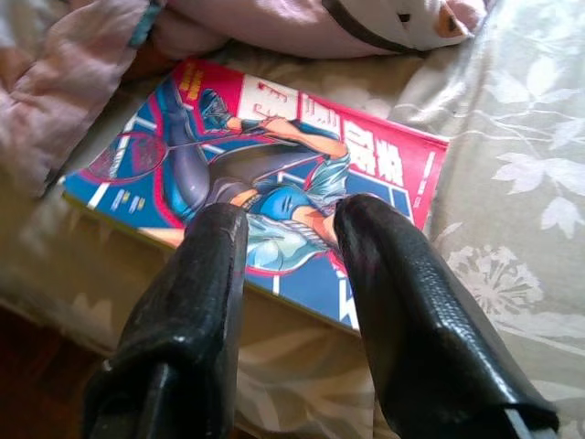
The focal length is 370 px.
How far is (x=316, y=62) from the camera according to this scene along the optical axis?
0.302m

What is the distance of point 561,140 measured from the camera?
0.280 metres

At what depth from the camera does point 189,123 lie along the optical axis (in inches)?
10.20

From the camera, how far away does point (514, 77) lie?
308mm

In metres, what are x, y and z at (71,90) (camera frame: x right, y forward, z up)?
(-0.137, 0.230, 0.079)

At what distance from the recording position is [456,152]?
0.889 ft

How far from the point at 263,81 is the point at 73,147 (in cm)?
14.0

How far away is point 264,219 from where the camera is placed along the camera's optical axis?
0.727 ft

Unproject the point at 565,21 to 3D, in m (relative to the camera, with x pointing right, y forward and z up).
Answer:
(0.255, 0.345, 0.182)

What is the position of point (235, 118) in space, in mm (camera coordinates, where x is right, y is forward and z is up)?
(-40, 263, 70)

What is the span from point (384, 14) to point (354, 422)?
0.276m

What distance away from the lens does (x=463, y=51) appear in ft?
1.031

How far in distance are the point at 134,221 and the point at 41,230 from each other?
77mm

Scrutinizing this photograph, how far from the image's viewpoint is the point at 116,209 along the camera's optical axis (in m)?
0.218

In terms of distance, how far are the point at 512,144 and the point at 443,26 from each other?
0.342 ft

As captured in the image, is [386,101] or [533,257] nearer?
[533,257]

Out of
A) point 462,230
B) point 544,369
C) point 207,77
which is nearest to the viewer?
point 544,369

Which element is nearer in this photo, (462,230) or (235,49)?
(462,230)

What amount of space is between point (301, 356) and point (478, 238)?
0.136m

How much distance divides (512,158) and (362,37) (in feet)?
0.474

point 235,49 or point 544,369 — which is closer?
point 544,369

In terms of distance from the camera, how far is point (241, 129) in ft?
0.847

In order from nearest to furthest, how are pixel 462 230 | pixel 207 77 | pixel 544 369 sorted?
pixel 544 369
pixel 462 230
pixel 207 77
